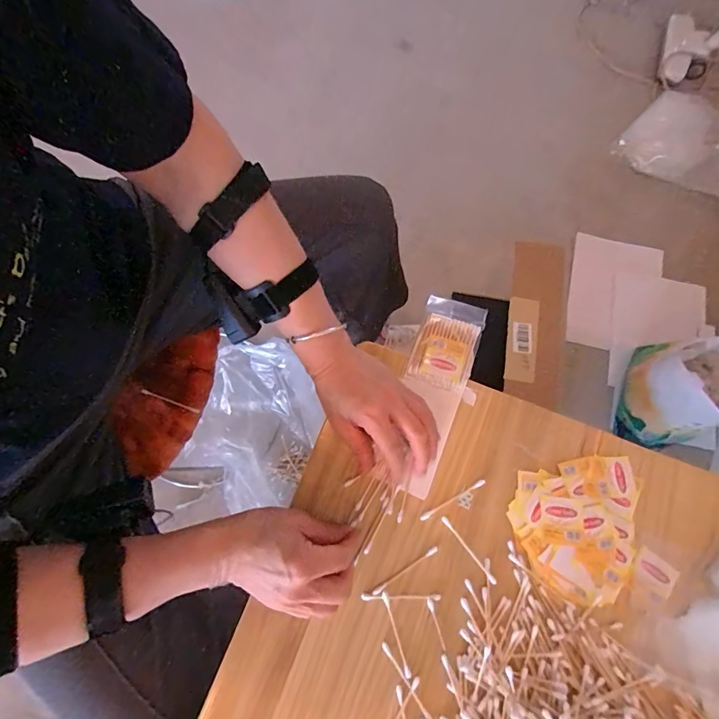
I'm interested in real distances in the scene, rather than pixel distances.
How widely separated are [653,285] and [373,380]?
1.37m

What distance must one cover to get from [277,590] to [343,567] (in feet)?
0.19

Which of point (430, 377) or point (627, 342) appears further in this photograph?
point (627, 342)

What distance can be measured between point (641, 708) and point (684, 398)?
27.04 inches

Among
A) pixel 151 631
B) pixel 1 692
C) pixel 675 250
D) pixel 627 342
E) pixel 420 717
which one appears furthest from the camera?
pixel 675 250

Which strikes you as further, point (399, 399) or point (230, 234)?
point (399, 399)

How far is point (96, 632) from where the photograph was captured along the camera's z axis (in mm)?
291

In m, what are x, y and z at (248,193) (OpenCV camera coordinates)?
(-0.087, -0.130, 0.319)

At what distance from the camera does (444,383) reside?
43.9 cm

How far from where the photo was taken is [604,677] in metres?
0.37

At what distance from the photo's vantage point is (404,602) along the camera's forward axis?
0.39m

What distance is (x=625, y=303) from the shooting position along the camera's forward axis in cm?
135.8

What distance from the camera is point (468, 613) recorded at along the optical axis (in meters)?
0.38

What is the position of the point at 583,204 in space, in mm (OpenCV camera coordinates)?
(1076, -745, 1953)

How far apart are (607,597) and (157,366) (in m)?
0.55

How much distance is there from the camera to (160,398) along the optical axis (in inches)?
19.97

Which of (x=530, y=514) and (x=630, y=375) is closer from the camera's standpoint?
(x=530, y=514)

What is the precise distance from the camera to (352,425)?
0.40 metres

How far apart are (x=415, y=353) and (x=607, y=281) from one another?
49.53 inches

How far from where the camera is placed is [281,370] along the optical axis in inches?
32.61

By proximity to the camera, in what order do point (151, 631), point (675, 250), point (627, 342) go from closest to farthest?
point (151, 631) → point (627, 342) → point (675, 250)

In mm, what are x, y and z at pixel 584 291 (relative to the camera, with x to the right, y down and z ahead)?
(788, -239, 1428)

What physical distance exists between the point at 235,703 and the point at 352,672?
0.11 m
